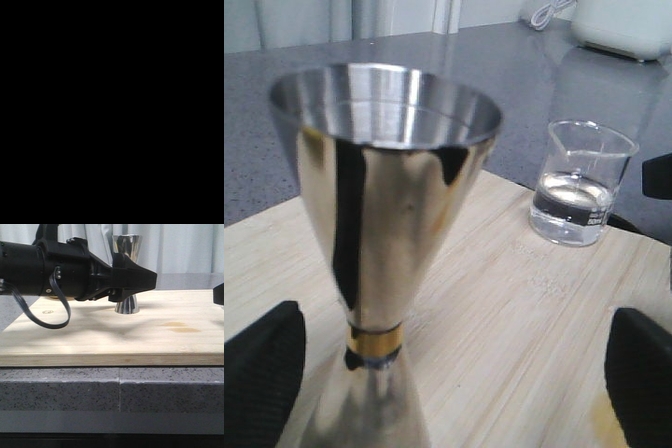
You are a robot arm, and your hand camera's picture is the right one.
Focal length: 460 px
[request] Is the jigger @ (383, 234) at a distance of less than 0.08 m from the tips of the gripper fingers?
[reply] yes
